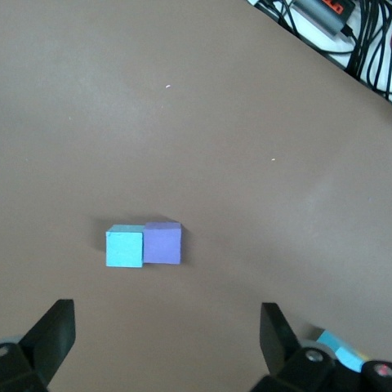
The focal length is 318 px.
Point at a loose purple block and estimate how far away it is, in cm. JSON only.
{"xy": [162, 243], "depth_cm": 52.2}
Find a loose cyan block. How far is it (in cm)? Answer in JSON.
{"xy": [124, 248], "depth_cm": 51.9}
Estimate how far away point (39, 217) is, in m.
0.571
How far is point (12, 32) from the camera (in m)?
0.534
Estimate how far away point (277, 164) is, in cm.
57.1
